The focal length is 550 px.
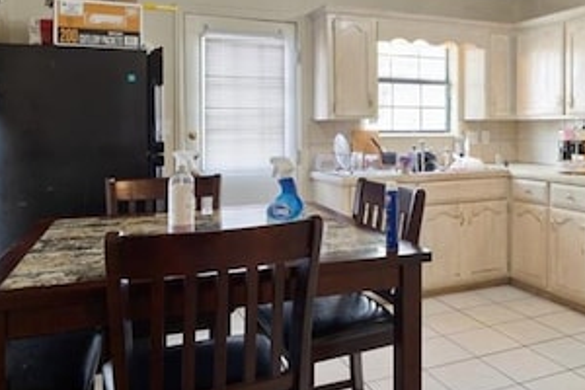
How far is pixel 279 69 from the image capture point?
169 inches

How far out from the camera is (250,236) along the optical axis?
139 centimetres

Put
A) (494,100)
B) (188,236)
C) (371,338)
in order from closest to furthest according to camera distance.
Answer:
1. (188,236)
2. (371,338)
3. (494,100)

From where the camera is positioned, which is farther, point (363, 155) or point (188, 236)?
point (363, 155)

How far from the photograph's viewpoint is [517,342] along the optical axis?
3.19 meters

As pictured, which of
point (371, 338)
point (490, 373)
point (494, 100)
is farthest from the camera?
point (494, 100)

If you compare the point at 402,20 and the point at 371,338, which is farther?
the point at 402,20

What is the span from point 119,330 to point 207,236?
0.29 m

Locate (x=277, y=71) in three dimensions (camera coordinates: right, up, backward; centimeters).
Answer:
(-9, 98, -430)

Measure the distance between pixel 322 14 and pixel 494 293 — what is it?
2.46 m

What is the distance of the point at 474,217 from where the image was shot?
4.08 metres

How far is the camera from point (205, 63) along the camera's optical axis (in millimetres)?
4120

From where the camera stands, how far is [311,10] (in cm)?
425

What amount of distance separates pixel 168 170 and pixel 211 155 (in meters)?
0.32

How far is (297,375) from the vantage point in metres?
1.56

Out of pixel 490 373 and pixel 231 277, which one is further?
pixel 490 373

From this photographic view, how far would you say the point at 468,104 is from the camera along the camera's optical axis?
465 centimetres

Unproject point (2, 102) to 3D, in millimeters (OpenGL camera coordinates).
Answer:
(-1376, 474, -2922)

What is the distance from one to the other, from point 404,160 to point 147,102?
2.10m

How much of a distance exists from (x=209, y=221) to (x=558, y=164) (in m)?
3.20

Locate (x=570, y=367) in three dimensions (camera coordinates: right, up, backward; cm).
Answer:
(146, -90, -283)

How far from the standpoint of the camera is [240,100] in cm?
425

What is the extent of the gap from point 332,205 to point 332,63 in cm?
105
